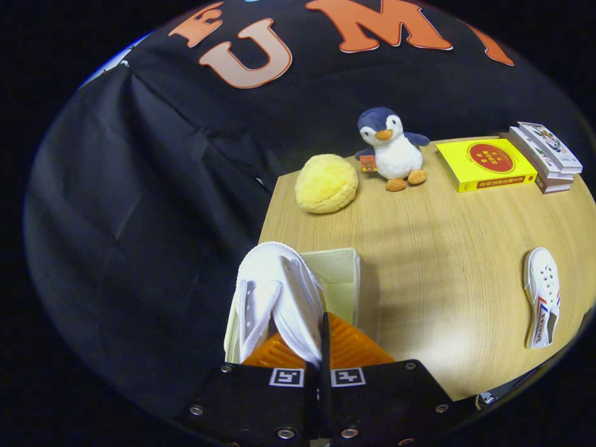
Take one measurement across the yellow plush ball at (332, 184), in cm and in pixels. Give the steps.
Actual span ≈ 14.9 cm
Edges: (295, 184), (358, 184)
Apparent span = 358 − 295 = 63 px
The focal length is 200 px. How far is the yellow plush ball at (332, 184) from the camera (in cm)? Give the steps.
Distance from the camera = focal length × actual span / apparent span = 200 × 14.9 / 63 = 47.3 cm
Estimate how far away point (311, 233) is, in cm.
51.5
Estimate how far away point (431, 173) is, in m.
0.456
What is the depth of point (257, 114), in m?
0.630
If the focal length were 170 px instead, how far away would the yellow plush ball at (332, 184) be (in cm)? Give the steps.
Distance from the camera = focal length × actual span / apparent span = 170 × 14.9 / 63 = 40.2 cm
